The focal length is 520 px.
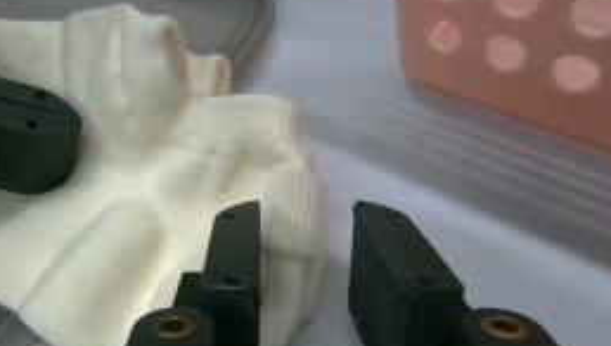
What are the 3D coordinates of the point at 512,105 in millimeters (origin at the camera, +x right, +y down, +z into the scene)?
(50, -16, 132)

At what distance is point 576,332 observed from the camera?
0.347ft

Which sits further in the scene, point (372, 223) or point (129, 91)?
point (129, 91)

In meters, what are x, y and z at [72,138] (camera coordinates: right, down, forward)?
(-0.051, -0.007, 0.108)

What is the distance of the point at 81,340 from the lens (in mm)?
90

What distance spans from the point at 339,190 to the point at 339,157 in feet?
0.034

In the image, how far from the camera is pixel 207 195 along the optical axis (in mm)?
104

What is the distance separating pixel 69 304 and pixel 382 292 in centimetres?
5.7

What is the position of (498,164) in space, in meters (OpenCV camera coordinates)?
(0.047, -0.002, 0.131)

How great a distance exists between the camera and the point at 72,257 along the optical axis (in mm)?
95

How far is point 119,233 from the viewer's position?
0.097 m

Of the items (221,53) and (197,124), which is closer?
(197,124)

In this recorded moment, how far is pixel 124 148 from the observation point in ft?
0.363

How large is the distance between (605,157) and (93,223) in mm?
117

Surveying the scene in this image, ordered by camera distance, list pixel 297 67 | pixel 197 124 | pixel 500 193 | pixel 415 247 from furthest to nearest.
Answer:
pixel 297 67, pixel 500 193, pixel 197 124, pixel 415 247

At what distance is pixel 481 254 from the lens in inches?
4.66

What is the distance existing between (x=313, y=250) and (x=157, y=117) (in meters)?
0.046

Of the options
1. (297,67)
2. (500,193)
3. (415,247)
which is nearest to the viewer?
(415,247)

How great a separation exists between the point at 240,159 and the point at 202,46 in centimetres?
8.4

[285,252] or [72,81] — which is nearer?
[285,252]

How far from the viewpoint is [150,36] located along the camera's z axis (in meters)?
0.102

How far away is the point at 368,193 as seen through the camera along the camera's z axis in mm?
132

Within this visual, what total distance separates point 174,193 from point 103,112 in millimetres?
28
